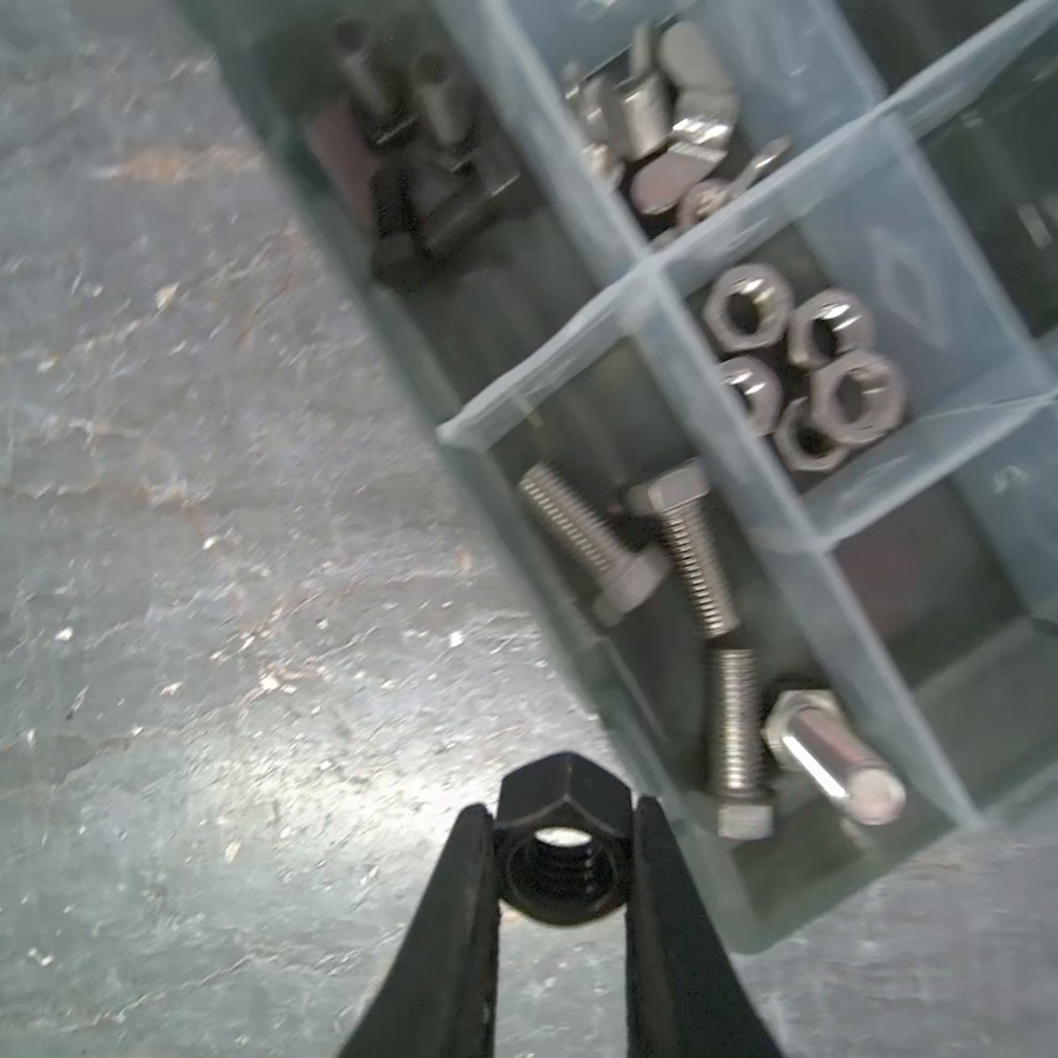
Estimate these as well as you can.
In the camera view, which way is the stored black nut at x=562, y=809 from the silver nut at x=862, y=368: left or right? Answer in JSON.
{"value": "left"}
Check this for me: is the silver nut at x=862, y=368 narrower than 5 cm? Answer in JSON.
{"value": true}
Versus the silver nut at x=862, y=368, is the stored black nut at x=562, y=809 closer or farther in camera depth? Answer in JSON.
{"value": "closer"}
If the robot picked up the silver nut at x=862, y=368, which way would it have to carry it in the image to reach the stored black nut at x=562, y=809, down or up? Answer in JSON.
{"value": "down"}
